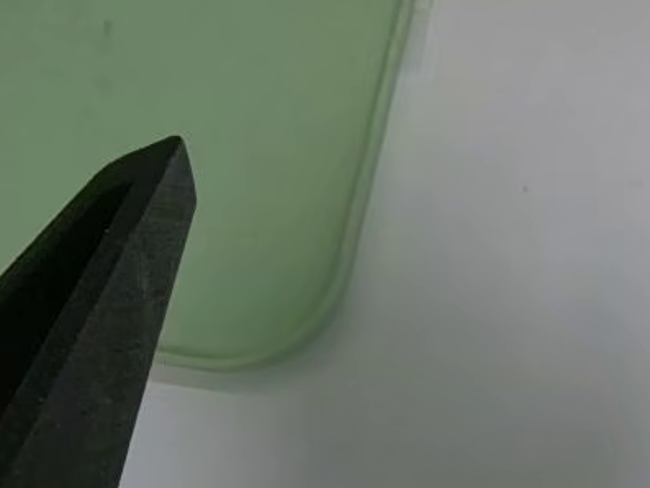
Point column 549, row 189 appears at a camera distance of 31.8 centimeters.
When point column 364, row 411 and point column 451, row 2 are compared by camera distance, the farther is point column 451, row 2.
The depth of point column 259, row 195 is 34.2 centimeters.
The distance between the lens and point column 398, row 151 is 33.7 centimeters.
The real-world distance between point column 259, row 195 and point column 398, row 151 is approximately 4.6 centimeters.
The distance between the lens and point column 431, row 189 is 32.9 centimeters.
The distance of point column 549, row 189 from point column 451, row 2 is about 7.8 centimeters.
